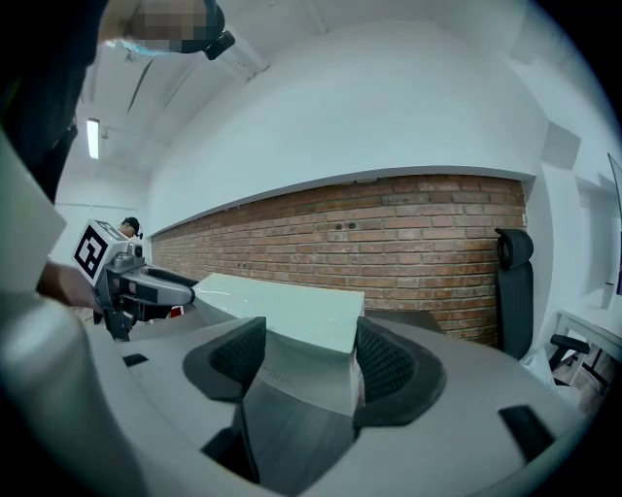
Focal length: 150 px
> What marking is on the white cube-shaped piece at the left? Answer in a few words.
A black and white square marker
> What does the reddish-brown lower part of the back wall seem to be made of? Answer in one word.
Brick
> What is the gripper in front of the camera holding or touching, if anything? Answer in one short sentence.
It is holding a pale, whitish-green box-shaped object between its black fingers.
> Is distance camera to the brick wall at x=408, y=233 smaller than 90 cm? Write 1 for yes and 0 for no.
1
